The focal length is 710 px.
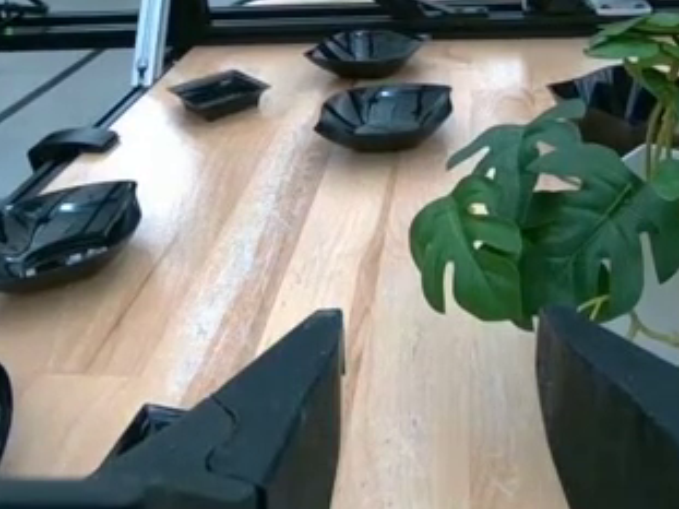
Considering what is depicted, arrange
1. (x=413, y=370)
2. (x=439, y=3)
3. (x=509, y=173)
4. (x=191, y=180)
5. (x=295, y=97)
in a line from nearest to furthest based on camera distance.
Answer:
1. (x=509, y=173)
2. (x=413, y=370)
3. (x=191, y=180)
4. (x=295, y=97)
5. (x=439, y=3)

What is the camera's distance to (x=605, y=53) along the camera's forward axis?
245 mm

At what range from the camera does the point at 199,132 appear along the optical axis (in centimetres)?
52.7

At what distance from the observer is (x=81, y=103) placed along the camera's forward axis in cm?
281.6

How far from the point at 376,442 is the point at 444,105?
270 mm

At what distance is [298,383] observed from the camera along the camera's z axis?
79 millimetres

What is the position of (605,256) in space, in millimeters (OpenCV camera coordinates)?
(85, 1, 224)

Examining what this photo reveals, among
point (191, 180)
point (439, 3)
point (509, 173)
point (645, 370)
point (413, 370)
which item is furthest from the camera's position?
point (439, 3)

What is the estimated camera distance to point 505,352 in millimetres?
306

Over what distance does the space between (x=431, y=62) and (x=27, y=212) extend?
0.371 metres

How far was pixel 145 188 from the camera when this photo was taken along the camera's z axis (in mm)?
460

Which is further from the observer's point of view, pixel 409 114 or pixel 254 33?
pixel 254 33

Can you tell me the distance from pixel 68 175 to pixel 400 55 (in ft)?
0.905

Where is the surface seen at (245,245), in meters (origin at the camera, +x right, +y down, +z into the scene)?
(-0.051, -0.005, 0.393)

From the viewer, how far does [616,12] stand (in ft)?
2.074

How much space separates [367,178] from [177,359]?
0.181 m

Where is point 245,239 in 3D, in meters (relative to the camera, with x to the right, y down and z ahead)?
(-0.052, -0.009, 0.400)

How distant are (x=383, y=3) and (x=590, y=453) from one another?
627 mm

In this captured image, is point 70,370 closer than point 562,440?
No

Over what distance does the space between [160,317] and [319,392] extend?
0.916 ft

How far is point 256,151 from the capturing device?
49.0 centimetres

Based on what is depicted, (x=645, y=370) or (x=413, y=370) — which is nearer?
(x=645, y=370)

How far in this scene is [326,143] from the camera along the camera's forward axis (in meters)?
0.495
